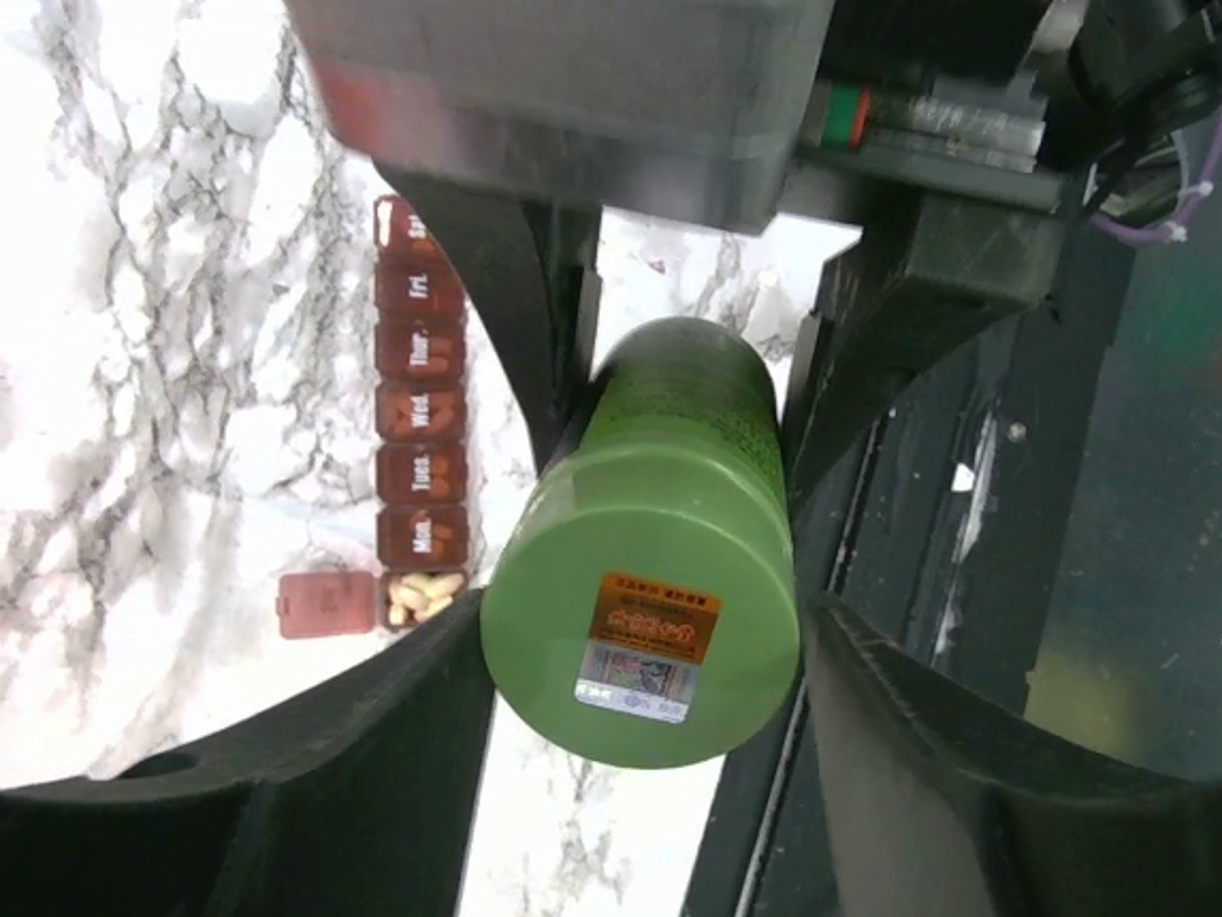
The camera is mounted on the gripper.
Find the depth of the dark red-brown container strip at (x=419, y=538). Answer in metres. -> 0.376 metres
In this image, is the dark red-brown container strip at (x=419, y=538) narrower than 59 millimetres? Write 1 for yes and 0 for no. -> 1
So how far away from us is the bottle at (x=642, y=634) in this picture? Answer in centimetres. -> 13.0 centimetres
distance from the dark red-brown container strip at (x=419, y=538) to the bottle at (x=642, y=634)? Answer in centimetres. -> 27.1 centimetres
